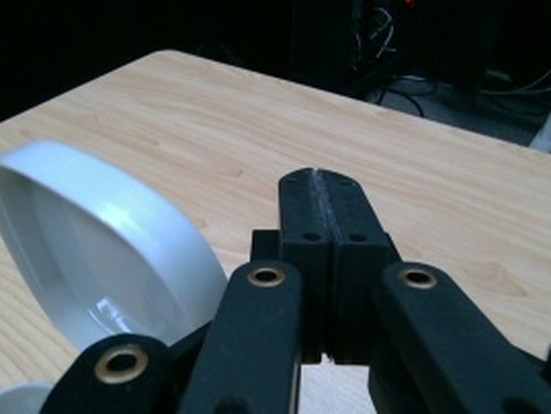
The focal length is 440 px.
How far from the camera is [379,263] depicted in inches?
3.06

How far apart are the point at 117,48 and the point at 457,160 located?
3.181 ft

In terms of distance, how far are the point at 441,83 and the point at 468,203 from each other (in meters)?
1.65

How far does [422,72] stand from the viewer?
5.748 ft

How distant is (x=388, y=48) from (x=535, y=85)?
57.1 centimetres

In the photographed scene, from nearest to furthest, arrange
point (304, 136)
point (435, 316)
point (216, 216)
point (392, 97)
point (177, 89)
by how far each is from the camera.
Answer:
point (435, 316) → point (216, 216) → point (304, 136) → point (177, 89) → point (392, 97)

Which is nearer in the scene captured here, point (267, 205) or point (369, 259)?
point (369, 259)

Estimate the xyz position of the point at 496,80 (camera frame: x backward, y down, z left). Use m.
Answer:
(-1.747, -0.505, -0.885)

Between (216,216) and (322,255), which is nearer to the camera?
(322,255)

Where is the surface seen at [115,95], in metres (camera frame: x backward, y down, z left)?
(-0.497, -0.127, 0.182)

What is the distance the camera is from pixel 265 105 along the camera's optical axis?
18.45 inches

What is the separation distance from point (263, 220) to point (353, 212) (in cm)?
24.8

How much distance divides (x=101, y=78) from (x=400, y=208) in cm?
39.3

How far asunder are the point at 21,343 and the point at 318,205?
24.6 cm

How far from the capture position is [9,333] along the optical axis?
0.27 m

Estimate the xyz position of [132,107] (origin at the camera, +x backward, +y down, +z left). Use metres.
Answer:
(-0.474, -0.108, 0.155)

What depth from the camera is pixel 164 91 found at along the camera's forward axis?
19.66 inches

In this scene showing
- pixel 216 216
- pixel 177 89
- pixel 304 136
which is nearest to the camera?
pixel 216 216

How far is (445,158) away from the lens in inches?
15.27

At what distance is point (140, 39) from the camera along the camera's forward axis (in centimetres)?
114.4

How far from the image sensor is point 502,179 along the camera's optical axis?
0.36 meters

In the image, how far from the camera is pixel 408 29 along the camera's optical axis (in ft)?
5.53
